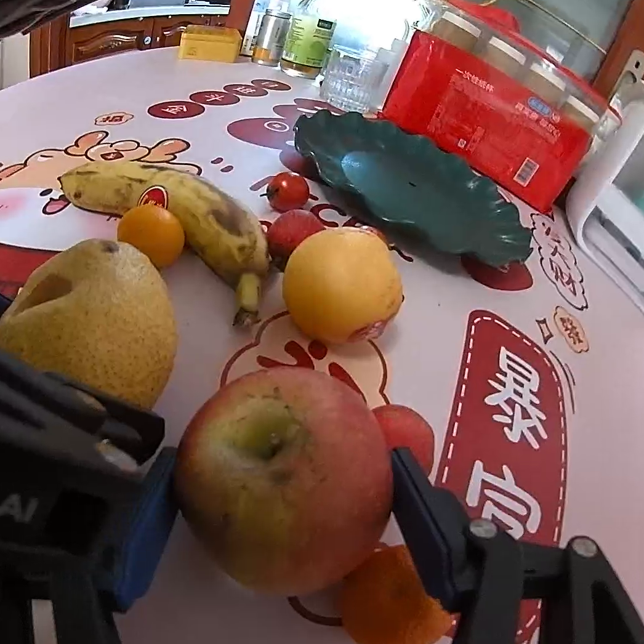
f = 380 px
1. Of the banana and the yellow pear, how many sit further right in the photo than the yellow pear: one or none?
one
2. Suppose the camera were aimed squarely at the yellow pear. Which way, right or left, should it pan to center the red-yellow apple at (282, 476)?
right
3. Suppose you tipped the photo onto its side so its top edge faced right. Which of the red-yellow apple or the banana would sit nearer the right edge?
the banana
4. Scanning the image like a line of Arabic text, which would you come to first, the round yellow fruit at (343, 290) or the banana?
the round yellow fruit
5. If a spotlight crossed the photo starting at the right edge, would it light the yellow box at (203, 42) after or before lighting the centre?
after
